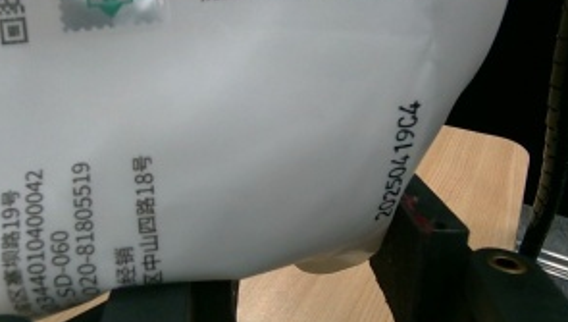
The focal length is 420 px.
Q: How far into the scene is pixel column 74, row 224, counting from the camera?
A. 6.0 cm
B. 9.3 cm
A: A
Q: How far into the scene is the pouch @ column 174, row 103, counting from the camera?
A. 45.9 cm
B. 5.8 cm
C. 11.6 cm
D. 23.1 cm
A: B
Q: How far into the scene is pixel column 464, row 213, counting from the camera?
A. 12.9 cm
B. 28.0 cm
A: B
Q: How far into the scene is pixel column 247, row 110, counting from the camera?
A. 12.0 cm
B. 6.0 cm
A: B
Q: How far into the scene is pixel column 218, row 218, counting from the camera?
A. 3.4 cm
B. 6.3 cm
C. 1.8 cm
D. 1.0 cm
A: B
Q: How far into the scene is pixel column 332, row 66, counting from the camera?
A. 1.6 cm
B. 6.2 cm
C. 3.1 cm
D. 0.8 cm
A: B
